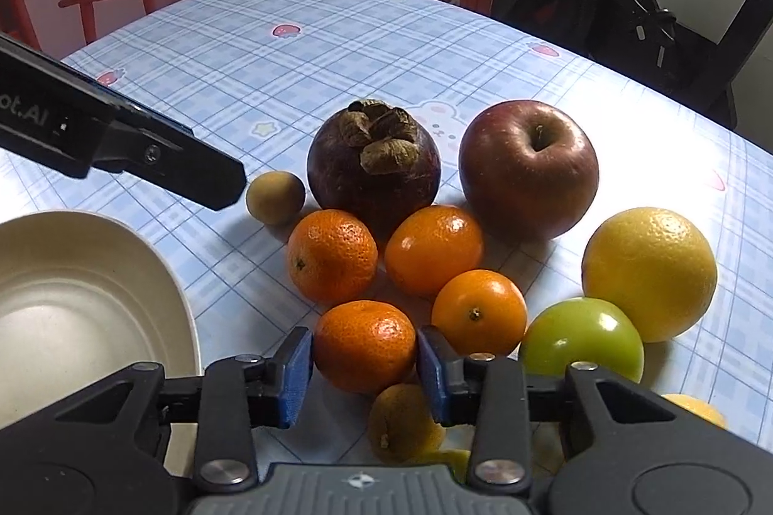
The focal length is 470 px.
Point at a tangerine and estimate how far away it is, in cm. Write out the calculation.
Position in the image: (365, 345)
Edge pixels: (364, 394), (366, 300)
Size in pixels = sqrt((366 - 364)^2 + (394 - 300)^2) = 94 px
True size: about 2.8 cm
Depth = focal length * true size / size in pixels = 470 * 2.8 / 94 = 14.0 cm
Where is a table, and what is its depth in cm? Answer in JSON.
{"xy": [252, 71], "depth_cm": 33.4}
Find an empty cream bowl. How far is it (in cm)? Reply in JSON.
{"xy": [26, 329], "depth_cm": 17.8}
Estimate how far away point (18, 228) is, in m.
0.19
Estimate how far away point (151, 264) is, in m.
0.19
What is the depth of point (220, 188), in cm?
14.6
